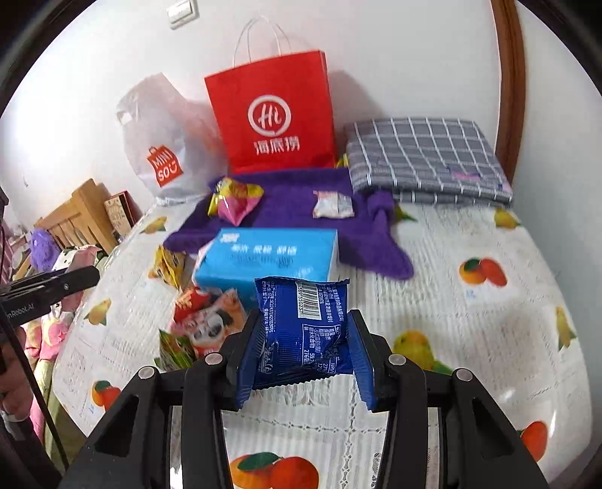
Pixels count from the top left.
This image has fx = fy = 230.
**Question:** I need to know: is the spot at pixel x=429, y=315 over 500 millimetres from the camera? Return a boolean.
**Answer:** False

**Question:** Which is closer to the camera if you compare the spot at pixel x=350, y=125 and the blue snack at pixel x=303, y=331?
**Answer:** The blue snack at pixel x=303, y=331

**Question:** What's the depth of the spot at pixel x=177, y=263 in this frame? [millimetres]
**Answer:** Roughly 307 millimetres

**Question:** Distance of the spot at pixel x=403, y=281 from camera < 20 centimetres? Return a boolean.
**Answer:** False

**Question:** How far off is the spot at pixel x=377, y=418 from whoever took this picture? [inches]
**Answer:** Roughly 6 inches

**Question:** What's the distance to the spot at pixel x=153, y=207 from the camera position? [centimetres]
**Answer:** Roughly 53 centimetres

